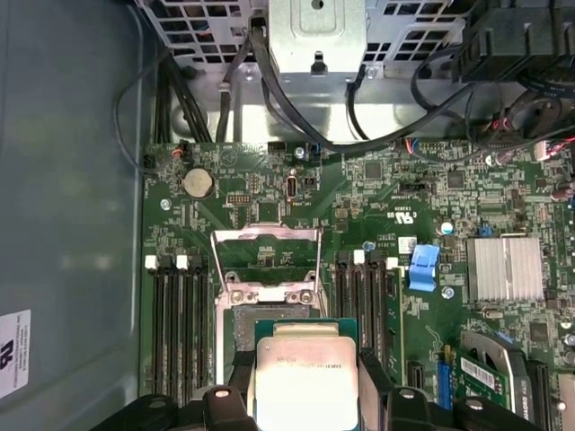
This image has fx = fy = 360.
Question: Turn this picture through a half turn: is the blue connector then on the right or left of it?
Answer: left

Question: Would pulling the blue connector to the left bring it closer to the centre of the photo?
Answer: yes

